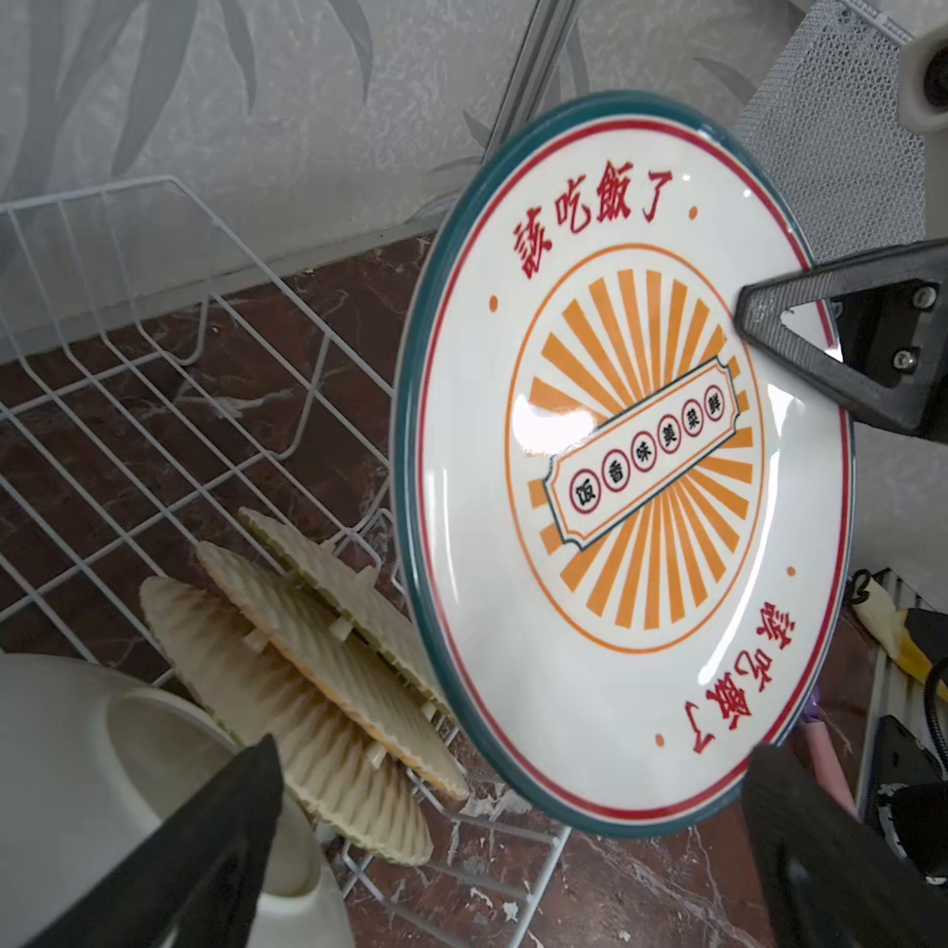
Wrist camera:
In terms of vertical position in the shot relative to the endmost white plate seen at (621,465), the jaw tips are further down.
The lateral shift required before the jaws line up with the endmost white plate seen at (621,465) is 0.03 m to the right.
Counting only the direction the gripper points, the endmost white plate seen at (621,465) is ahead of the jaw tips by 0.09 m.
